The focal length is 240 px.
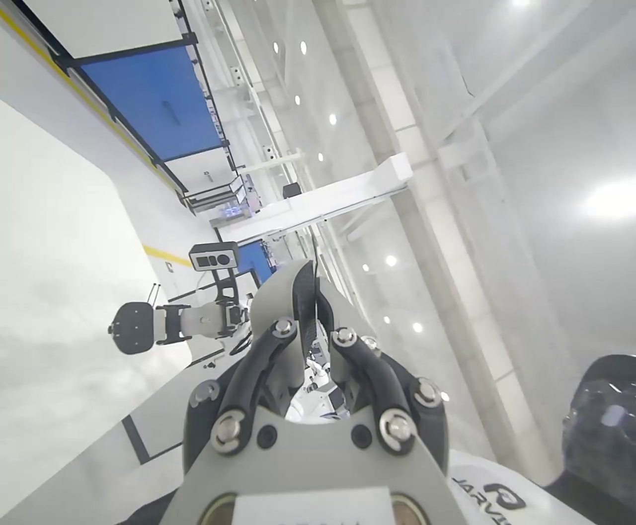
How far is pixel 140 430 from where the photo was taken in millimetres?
1039

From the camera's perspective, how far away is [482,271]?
2505 mm

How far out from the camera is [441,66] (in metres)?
2.073

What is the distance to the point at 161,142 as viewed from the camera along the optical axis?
100.80 inches

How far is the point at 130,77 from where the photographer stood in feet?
5.812

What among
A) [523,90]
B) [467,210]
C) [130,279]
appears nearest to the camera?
[130,279]

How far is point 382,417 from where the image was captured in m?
0.062

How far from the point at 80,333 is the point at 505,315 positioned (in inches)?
128.20

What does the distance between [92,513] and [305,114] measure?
526.9cm

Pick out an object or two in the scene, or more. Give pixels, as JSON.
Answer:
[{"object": "strip", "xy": [315, 256]}]

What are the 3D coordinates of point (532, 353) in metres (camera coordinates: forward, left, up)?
(2.292, -2.287, -0.803)

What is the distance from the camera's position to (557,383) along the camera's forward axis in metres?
2.132

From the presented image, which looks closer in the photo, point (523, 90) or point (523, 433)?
point (523, 90)

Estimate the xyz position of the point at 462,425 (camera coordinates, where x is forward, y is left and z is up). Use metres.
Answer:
(3.322, -2.237, -2.227)

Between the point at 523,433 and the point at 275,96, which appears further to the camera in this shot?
the point at 275,96

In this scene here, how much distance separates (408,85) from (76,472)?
3.781m

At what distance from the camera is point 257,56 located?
4487mm

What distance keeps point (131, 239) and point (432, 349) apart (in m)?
3.950
